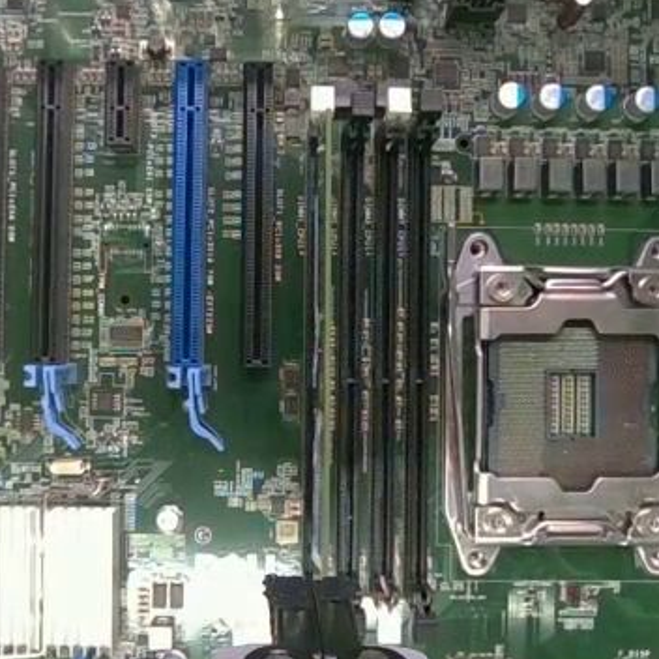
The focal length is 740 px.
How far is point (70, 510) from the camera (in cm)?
21.8
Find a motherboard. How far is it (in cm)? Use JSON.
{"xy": [354, 248], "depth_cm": 22.6}
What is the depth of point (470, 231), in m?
0.228
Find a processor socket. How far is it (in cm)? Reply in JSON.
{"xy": [579, 448], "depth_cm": 22.4}
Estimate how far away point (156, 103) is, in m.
0.228
